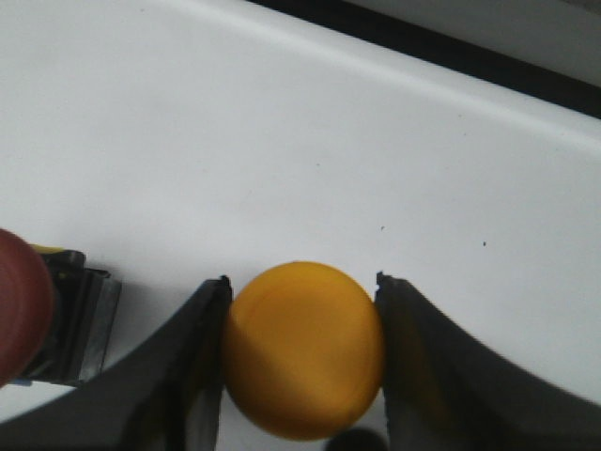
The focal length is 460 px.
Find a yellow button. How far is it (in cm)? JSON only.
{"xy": [303, 345], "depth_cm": 10.5}
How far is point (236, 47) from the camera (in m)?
0.211
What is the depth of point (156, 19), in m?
0.209
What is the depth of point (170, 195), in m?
0.187
